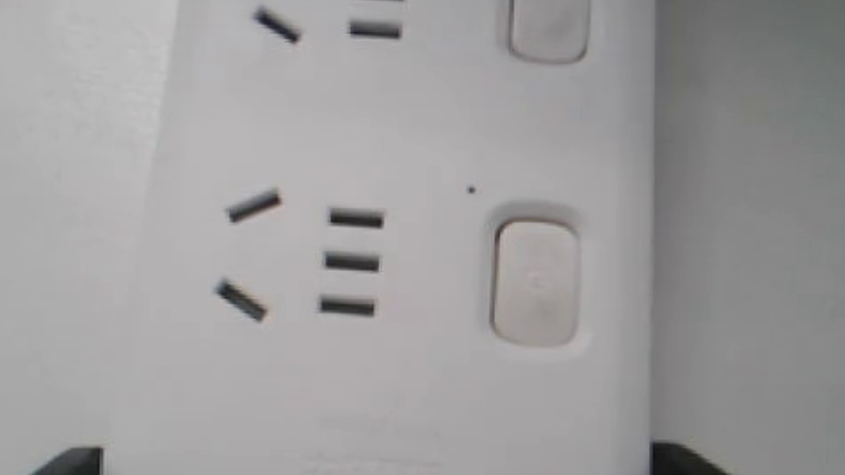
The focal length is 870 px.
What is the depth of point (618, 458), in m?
0.11
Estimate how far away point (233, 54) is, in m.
0.13
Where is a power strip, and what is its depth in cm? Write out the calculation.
Location: (379, 456)
Edge pixels: (135, 292), (647, 299)
Size in the image = sqrt((647 - 135)^2 + (299 - 292)^2) = 512 px
Actual size ≈ 6.9 cm
Distance from the camera = focal length * actual size / size in the image = 870 * 6.9 / 512 = 11.7 cm
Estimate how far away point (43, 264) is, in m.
0.15
